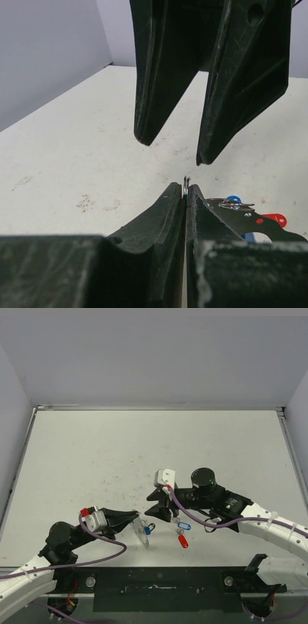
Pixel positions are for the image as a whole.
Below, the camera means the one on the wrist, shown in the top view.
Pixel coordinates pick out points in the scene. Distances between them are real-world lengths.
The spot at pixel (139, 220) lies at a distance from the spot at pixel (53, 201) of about 15.6 in.
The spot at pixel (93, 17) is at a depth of 35.3 in.
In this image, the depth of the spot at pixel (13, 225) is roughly 17.0 in.
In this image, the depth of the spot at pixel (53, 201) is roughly 18.0 in.
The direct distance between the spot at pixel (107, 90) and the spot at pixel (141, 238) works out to 28.9 in.
